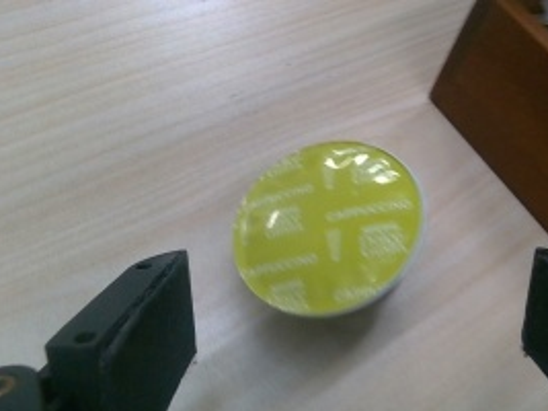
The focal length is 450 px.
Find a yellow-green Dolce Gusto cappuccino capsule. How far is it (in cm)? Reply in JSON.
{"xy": [329, 220], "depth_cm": 12.1}
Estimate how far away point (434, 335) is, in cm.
15.3
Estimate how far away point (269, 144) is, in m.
0.17
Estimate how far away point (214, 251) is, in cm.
15.3
